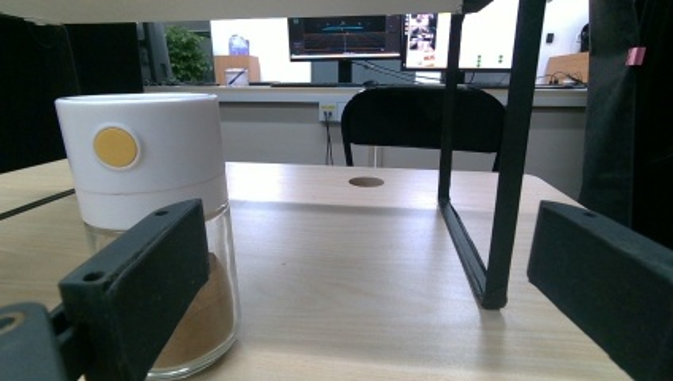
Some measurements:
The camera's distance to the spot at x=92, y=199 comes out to 13.0 cm.
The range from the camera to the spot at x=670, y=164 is 103.4 cm.
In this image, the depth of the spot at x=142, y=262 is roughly 6.1 cm.
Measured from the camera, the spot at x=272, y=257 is 27.8 cm away.
